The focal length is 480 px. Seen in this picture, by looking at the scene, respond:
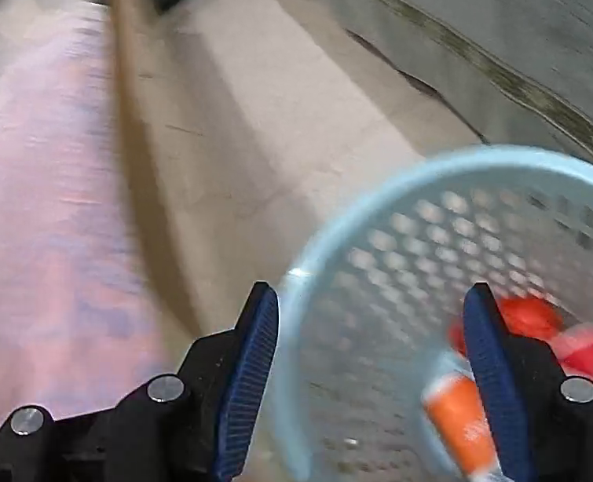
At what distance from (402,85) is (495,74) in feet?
1.075

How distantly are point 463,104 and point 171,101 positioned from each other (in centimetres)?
41.3

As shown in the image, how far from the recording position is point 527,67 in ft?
1.161

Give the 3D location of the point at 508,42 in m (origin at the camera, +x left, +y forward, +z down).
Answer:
(-0.174, 0.351, -0.164)

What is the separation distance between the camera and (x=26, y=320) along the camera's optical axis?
21.0 centimetres

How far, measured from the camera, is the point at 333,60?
0.842 m

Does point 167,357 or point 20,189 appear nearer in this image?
point 167,357

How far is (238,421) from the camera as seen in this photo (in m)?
0.088

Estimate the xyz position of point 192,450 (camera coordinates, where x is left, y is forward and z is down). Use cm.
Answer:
(1.8, 7.6, 3.6)

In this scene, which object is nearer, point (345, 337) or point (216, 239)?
point (345, 337)

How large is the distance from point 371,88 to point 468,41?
353 millimetres

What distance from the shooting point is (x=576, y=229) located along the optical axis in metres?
0.307

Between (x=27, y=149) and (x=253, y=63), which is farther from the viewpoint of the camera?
(x=253, y=63)

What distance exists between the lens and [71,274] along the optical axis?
0.211 metres

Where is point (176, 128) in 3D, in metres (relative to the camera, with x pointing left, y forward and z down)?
(0.162, 0.617, -0.144)

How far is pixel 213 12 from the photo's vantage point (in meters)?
1.169

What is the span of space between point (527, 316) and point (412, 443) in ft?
0.495

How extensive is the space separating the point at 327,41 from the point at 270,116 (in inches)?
7.67

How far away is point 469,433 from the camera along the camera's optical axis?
34.4cm

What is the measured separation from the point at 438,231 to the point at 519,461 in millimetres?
308

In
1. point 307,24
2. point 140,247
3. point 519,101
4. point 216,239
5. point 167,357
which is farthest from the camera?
point 307,24

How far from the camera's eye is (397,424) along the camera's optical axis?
0.385 metres

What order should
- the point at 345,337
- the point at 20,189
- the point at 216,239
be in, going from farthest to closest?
the point at 216,239 > the point at 345,337 > the point at 20,189
